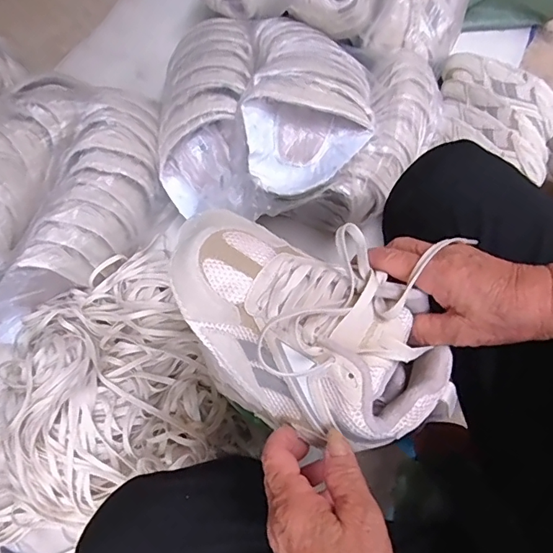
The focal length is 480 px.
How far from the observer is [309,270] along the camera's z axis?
0.353 metres

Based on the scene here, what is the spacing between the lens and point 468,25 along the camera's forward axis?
98.7 cm

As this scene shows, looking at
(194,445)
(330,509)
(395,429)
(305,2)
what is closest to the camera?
(330,509)

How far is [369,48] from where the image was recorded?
837mm

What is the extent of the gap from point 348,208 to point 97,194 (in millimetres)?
368

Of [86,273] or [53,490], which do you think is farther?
[86,273]

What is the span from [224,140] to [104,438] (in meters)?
0.469

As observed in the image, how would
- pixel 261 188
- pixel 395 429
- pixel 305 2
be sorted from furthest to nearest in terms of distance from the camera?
pixel 305 2, pixel 261 188, pixel 395 429

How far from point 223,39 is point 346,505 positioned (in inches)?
29.79

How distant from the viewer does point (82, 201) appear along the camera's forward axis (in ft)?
2.246

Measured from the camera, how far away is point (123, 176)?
2.395 feet

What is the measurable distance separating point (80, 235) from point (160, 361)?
8.33 inches

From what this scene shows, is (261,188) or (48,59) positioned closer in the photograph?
(261,188)

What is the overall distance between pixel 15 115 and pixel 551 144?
0.840 meters

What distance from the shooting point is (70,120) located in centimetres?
73.9

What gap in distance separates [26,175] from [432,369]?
638 mm

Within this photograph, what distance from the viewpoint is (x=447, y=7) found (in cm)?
84.1

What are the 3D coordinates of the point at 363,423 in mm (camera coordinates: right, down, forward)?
(56, 94, 306)

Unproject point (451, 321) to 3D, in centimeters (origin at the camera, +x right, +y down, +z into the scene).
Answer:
(11.8, 3.0, 32.2)

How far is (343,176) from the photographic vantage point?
0.664 metres

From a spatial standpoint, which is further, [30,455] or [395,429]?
[30,455]

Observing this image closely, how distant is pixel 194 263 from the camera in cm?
35.5

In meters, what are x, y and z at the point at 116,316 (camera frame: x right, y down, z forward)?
(-0.231, 0.058, 0.691)
